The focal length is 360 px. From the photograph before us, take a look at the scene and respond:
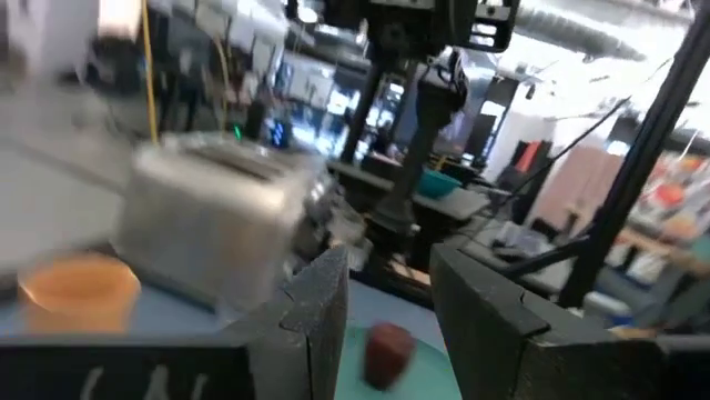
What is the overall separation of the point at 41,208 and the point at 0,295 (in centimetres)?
231.6

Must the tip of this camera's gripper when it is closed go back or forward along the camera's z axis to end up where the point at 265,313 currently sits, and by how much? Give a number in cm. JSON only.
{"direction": "back", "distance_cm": 4.5}

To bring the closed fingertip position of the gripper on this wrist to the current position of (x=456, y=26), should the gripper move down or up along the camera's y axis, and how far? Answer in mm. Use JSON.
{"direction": "up", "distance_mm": 170}

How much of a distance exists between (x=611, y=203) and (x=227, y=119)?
433.2 cm

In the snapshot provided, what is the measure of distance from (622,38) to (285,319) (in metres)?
4.945

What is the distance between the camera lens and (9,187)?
225.0 centimetres

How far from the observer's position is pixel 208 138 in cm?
58.6

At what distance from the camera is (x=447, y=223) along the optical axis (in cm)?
101.6

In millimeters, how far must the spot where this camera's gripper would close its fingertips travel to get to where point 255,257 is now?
387

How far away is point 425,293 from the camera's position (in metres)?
0.777

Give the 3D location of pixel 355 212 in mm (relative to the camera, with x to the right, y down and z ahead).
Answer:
(-9, 26, 1099)

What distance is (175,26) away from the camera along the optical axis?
3.800 metres

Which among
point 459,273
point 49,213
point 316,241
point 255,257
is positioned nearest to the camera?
point 459,273

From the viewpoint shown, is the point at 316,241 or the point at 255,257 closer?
the point at 255,257

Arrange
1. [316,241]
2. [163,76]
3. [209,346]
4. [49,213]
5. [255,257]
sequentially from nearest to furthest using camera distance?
[209,346] < [255,257] < [316,241] < [49,213] < [163,76]

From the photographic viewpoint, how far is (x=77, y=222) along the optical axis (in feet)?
6.989

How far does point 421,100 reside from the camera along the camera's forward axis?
67.6 cm

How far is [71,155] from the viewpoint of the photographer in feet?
10.201

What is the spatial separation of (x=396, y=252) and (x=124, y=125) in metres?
4.614

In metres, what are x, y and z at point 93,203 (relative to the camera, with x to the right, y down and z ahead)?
(-1.803, -0.002, 2.424)

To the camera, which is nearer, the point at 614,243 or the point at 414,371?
the point at 414,371

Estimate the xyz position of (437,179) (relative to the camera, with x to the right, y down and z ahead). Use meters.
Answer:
(0.234, -0.073, 1.064)

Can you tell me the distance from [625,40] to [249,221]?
475.0cm

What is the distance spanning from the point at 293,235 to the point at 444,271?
1.354ft

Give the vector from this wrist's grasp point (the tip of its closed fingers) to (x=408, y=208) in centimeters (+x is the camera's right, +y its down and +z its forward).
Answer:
(9.3, -1.0, 62.7)

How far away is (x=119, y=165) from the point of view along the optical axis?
3274mm

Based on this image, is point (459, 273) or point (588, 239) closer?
point (459, 273)
